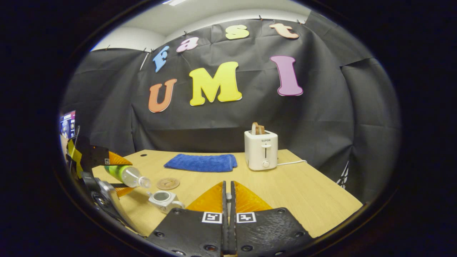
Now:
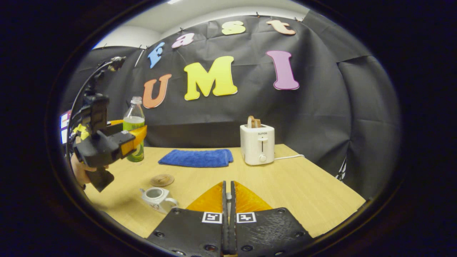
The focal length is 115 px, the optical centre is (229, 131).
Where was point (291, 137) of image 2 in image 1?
[295, 143]
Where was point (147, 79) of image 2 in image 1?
[152, 83]
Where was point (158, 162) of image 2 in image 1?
[164, 165]
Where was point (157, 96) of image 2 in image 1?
[163, 101]
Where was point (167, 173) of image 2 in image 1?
[173, 177]
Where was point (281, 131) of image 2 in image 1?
[284, 137]
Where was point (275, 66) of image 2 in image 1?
[279, 72]
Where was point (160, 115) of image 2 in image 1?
[165, 120]
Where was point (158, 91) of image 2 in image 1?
[163, 95]
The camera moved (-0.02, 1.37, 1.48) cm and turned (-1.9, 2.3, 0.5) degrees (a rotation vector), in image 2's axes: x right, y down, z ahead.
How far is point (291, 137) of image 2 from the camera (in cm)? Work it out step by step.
In image 1: (295, 143)
Lens distortion: too large to triangulate
Depth ≈ 58.7 cm
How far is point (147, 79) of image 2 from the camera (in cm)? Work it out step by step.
In image 1: (152, 83)
Lens distortion: too large to triangulate
Depth ≈ 74.7 cm
